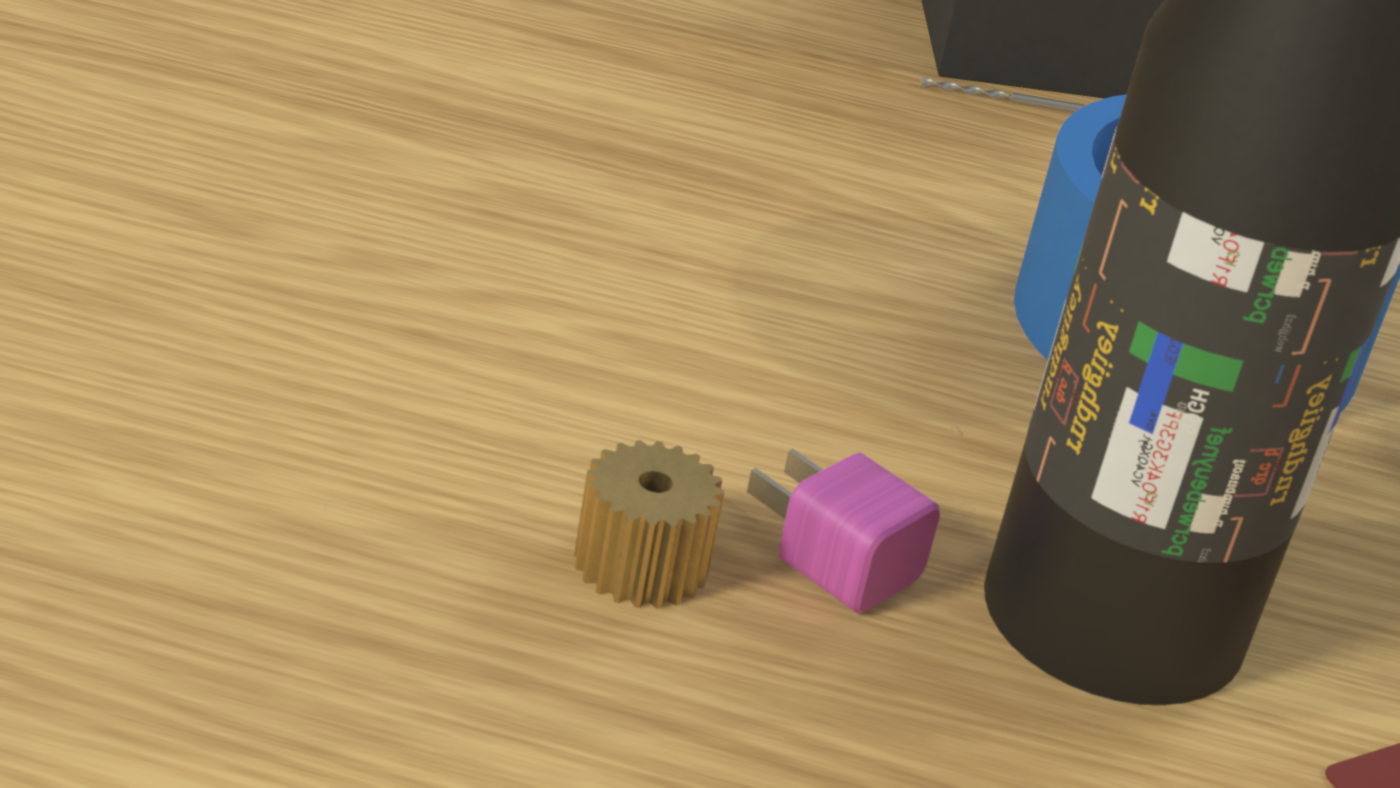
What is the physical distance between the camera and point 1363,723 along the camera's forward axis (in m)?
0.486

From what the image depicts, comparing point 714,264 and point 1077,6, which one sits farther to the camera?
point 1077,6

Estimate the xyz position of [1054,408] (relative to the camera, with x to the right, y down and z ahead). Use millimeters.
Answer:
(73, 3, 463)

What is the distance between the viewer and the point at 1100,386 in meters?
0.447

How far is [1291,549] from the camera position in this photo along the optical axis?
1.754ft

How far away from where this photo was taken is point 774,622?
0.483 m

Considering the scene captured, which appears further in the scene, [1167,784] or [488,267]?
[488,267]

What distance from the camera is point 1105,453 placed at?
451 mm

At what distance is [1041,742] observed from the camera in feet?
1.525

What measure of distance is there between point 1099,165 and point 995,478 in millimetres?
113

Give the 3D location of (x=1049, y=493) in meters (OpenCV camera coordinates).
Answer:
(0.073, 0.021, 0.468)

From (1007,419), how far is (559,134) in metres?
0.167

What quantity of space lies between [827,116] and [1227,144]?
28.2 centimetres

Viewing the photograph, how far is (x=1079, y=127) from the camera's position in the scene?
593mm

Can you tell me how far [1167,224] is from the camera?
42.3cm

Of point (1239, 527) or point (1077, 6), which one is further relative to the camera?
point (1077, 6)

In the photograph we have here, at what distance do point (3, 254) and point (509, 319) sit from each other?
126 mm
